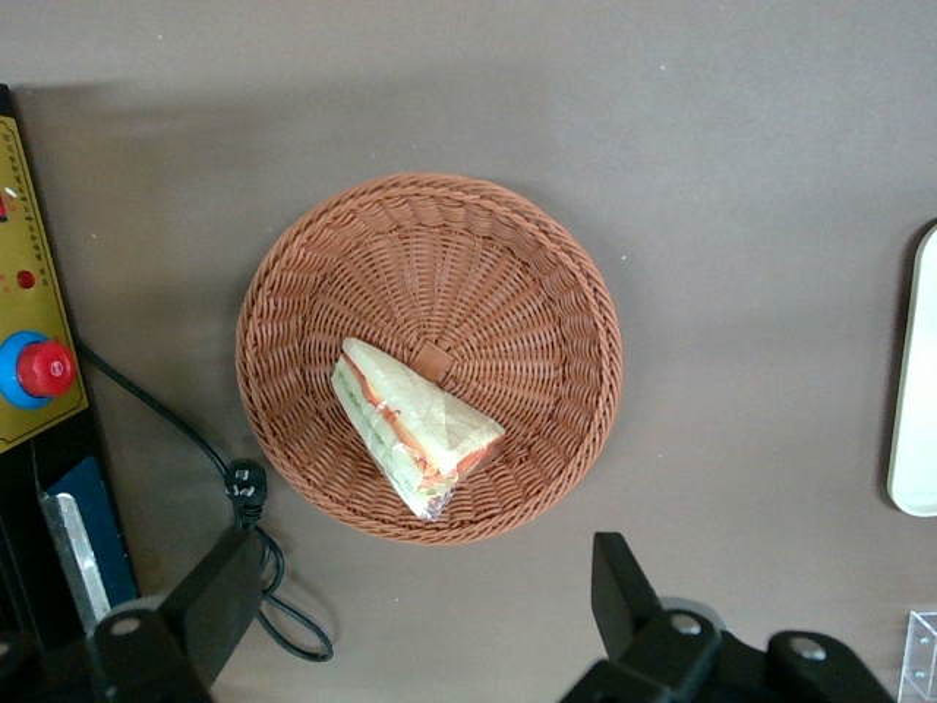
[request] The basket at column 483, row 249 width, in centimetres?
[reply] 29.0 cm.
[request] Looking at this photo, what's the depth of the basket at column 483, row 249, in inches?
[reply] 17.4 in.
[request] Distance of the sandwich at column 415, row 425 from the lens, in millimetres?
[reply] 392 mm.
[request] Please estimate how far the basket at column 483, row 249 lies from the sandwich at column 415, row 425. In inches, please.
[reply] 5.8 in.
